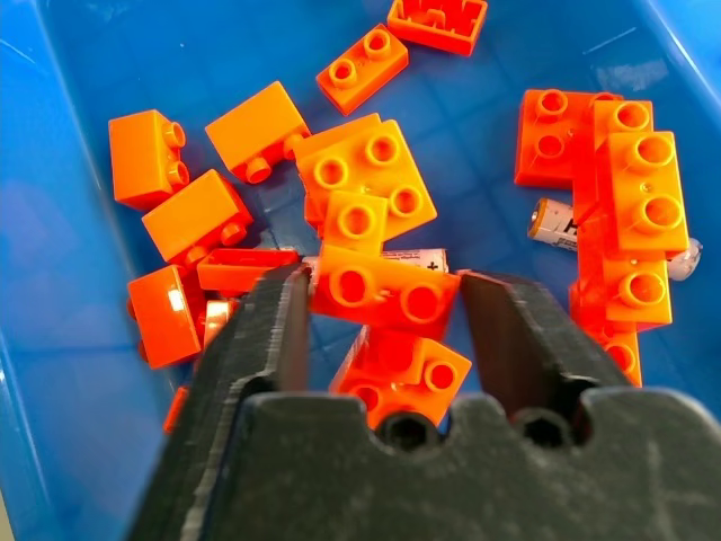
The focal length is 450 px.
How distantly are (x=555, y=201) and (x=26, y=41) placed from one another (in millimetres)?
201

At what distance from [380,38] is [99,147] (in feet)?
0.370

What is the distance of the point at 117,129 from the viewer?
0.152 m

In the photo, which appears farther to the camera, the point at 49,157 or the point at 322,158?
the point at 49,157

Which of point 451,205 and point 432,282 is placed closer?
point 432,282

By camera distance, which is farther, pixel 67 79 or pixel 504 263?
pixel 67 79

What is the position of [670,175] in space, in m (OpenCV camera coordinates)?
(0.075, -0.022, 0.104)

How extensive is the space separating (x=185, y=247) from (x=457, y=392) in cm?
9.7

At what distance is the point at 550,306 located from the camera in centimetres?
8.7

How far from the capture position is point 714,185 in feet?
0.445

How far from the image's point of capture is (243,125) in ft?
0.480

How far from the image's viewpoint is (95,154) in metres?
0.169

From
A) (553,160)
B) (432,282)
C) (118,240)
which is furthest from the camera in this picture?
(118,240)

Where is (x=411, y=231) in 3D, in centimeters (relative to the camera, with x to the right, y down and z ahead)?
(1.9, -1.3, 14.8)

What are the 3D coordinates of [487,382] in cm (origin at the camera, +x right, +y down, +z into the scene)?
(3.1, 2.7, 10.5)

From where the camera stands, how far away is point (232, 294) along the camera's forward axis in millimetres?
143

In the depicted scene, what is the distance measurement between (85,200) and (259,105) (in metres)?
0.071

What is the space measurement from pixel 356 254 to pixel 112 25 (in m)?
0.156

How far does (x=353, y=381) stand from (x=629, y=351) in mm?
72

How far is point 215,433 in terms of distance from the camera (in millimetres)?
64

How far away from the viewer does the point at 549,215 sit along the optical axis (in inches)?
5.20

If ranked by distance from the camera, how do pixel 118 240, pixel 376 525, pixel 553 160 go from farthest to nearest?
1. pixel 118 240
2. pixel 553 160
3. pixel 376 525

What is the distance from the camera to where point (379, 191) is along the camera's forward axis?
0.119 m
